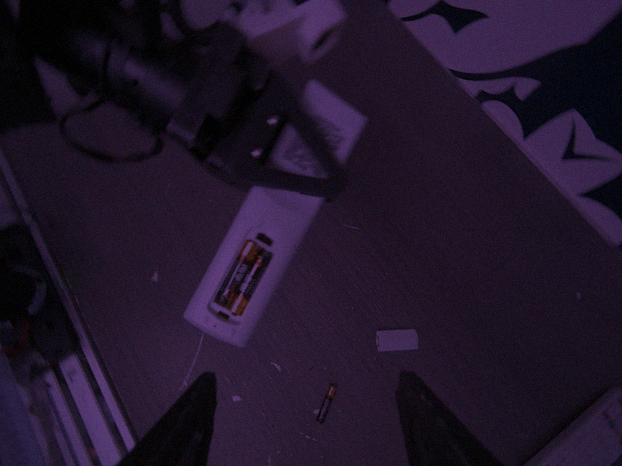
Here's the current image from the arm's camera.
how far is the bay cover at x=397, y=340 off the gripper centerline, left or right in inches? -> right by 4.9
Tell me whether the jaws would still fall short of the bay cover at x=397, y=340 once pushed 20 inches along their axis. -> no
